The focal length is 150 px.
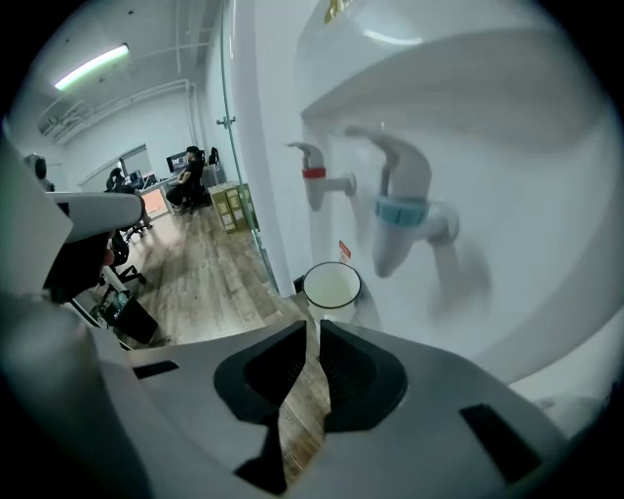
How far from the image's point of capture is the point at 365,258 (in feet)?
0.56

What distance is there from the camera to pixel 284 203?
536mm

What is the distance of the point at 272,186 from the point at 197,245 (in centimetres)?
138.9

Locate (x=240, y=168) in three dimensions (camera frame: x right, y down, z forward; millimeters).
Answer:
(-252, -277, 444)

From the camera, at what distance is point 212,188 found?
1481mm

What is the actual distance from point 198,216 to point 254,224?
2261mm

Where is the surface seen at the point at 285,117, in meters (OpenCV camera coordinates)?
(-0.091, -0.425, 0.383)

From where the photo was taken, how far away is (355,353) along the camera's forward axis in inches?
2.54

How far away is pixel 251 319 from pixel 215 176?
3154 mm

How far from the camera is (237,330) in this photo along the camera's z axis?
63.9 cm

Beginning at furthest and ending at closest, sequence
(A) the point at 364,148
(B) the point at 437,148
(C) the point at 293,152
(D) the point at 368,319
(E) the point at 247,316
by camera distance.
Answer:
(E) the point at 247,316
(C) the point at 293,152
(D) the point at 368,319
(A) the point at 364,148
(B) the point at 437,148

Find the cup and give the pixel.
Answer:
[331,286]

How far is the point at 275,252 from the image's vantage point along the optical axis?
24.56 inches

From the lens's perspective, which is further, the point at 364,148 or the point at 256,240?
the point at 256,240

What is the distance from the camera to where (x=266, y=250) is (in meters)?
0.62

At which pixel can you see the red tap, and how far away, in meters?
[314,176], 0.137 meters

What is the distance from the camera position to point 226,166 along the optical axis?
6.761ft

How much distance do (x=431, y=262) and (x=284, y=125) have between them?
1.785ft

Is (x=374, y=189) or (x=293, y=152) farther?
(x=293, y=152)
